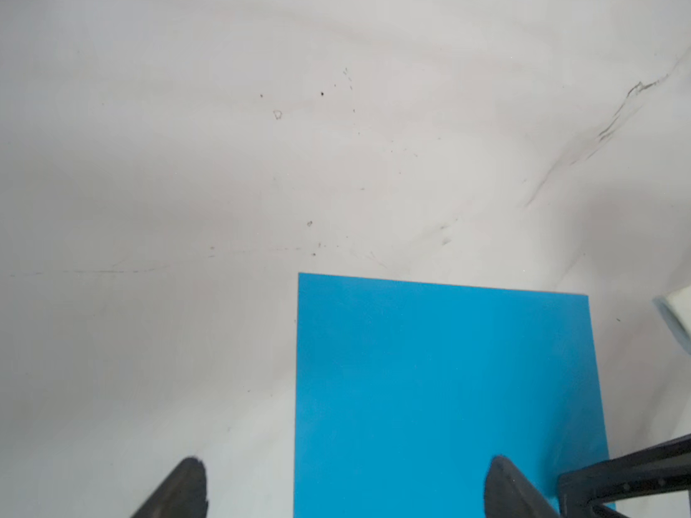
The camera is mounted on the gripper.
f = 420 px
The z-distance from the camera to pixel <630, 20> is 14 inches.
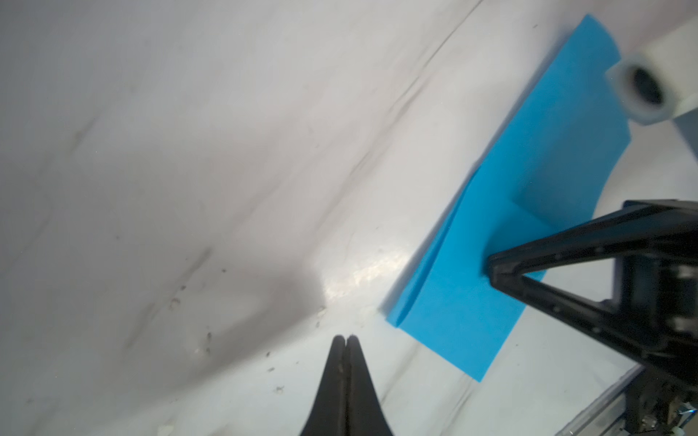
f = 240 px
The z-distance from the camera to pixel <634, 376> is 9 inches.
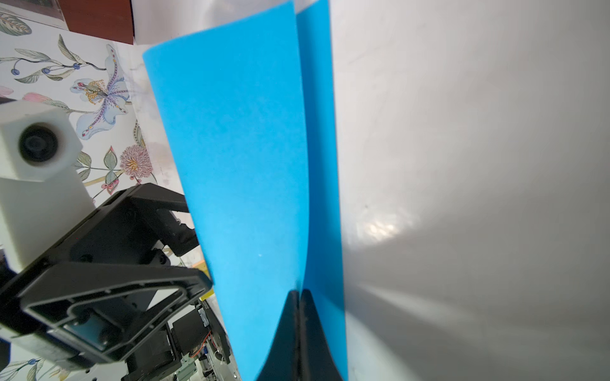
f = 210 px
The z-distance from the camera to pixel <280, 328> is 3 inches.
